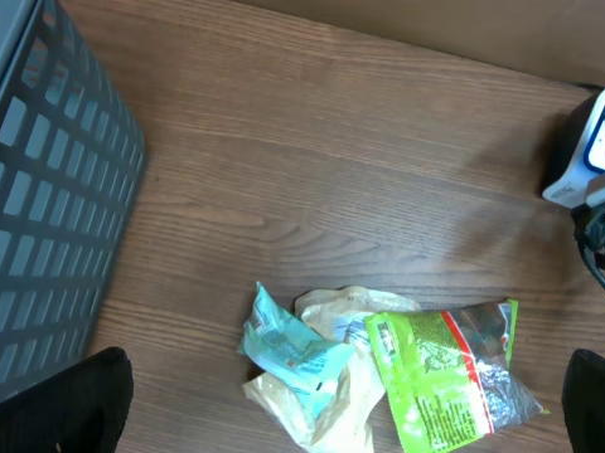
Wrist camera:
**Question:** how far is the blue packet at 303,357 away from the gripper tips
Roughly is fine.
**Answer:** 11 in

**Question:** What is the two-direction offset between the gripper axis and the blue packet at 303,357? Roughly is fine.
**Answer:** left: 1 in / down: 8 in

